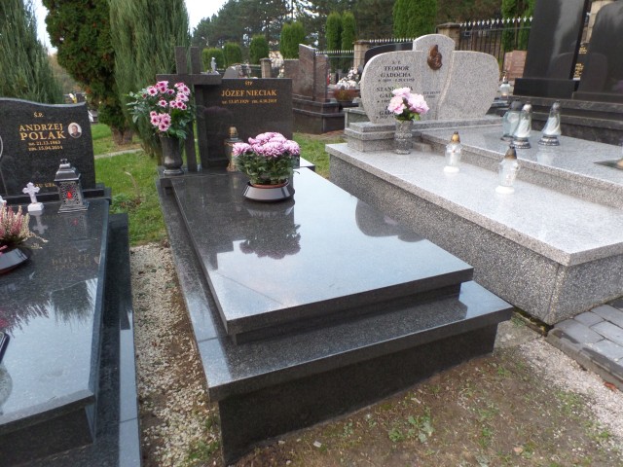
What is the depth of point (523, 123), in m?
3.075
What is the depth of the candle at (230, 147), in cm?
281.6
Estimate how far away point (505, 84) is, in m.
4.510
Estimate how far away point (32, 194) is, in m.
2.457
